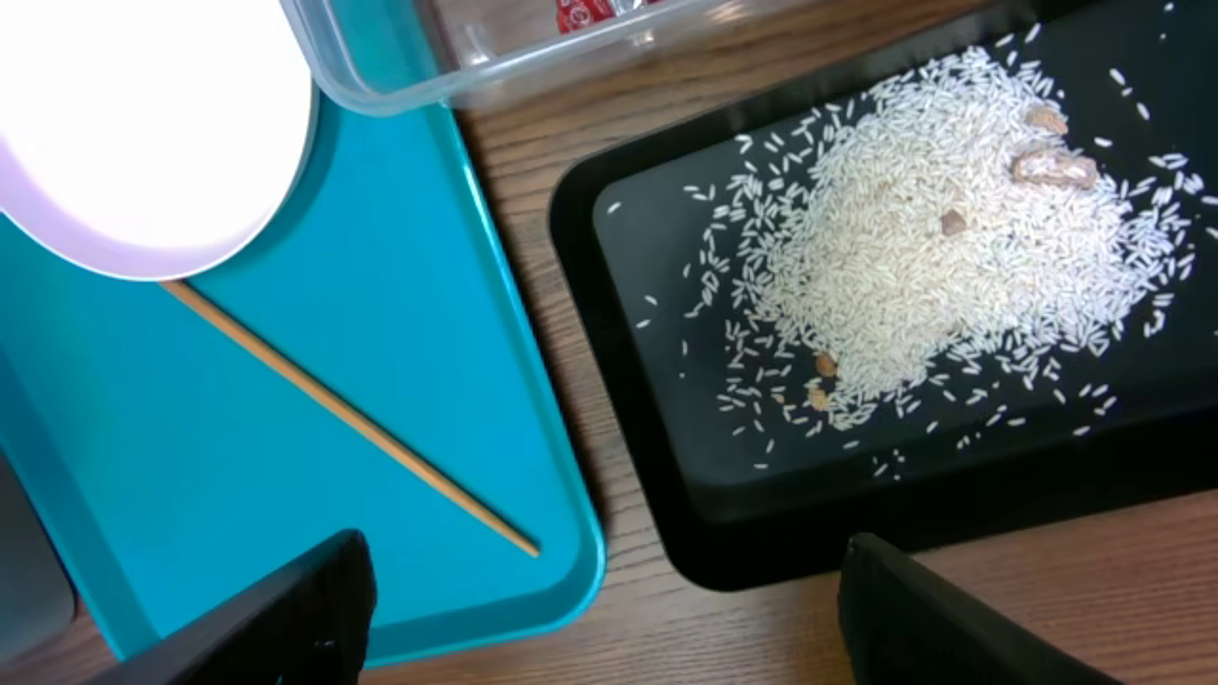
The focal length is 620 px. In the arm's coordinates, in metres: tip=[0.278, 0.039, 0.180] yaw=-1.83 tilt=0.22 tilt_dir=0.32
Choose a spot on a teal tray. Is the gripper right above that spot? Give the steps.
Teal tray: at (193, 472)
Spot straight below the gripper: (657, 317)
Offset right in the image: about -0.249 m
Offset up in the image: about -0.093 m
Image right, in the arm's axes = (cos(yaw), sin(yaw)) = (cos(-1.83), sin(-1.83)) = (-0.256, -0.967)
Image up, in the arm's axes = (-sin(yaw), cos(yaw)) = (0.967, -0.256)
Move = offset right * image right + offset up * image up = -0.249 * (-0.256, -0.967) + (-0.093) * (0.967, -0.256) = (-0.026, 0.265) m
Target = tip + move = (0.278, 0.039) + (-0.026, 0.265) = (0.252, 0.304) m
Length of the move = sqrt((-0.026)^2 + 0.265^2) = 0.266 m
Lined up (within 0.02 m)? 0.266 >= 0.02, so no
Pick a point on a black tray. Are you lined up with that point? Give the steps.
Black tray: at (758, 524)
Spot straight below the gripper: (657, 317)
Offset right in the image: about 0.049 m
Offset up in the image: about -0.097 m
Image right, in the arm's axes = (cos(yaw), sin(yaw)) = (cos(-1.83), sin(-1.83)) = (-0.256, -0.967)
Image up, in the arm's axes = (-sin(yaw), cos(yaw)) = (0.967, -0.256)
Move = offset right * image right + offset up * image up = 0.049 * (-0.256, -0.967) + (-0.097) * (0.967, -0.256) = (-0.106, -0.023) m
Target = tip + move = (0.278, 0.039) + (-0.106, -0.023) = (0.172, 0.016) m
Length of the move = sqrt((-0.106)^2 + (-0.023)^2) = 0.108 m
Lined up (within 0.02 m)? 0.108 >= 0.02, so no
